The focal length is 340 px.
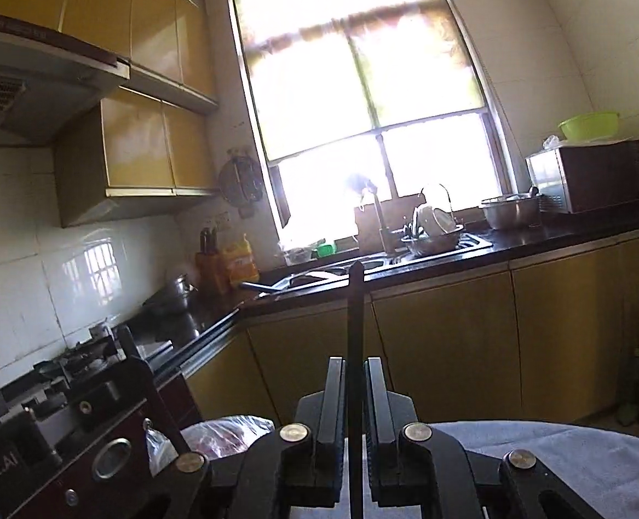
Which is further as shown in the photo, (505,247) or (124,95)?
(124,95)

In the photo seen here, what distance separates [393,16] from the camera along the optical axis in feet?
4.513

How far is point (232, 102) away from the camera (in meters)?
1.564

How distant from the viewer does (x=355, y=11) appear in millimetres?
1410

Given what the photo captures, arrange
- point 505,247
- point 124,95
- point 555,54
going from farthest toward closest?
point 555,54 → point 124,95 → point 505,247

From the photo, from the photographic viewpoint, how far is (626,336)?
2.558ft

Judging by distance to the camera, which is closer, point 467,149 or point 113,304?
point 113,304

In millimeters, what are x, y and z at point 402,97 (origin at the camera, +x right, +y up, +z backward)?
(384, 786, -1455)

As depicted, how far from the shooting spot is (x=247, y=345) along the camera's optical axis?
1.059m

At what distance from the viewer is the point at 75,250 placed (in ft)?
3.404

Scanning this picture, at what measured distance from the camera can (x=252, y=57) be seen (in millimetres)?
1564

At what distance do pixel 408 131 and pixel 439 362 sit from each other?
108.1 centimetres

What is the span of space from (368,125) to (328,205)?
43.8 cm

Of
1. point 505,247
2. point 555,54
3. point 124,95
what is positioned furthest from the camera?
point 555,54

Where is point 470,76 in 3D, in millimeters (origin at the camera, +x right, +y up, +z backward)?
(714, 919, -1361)

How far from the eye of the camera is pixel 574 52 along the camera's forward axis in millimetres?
1099

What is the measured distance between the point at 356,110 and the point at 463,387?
1.296 metres

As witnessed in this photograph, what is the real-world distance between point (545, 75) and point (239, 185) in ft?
5.344

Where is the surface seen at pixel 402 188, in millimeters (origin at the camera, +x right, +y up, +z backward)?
(392, 344, -1547)

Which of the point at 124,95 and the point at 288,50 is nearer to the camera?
the point at 124,95

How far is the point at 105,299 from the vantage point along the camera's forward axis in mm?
1141

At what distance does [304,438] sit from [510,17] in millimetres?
1950

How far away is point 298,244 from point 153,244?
2.377 feet
